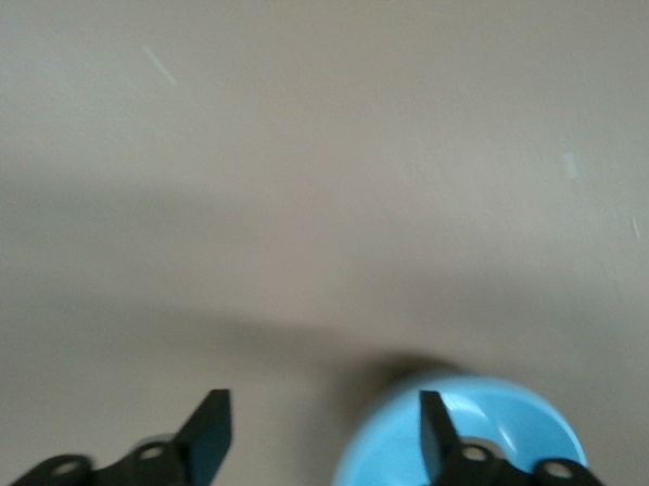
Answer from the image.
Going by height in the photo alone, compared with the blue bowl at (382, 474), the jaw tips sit higher.
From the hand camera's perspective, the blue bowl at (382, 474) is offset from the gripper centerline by 0.067 m down.
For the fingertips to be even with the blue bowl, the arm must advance 0.075 m.
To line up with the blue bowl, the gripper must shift right.
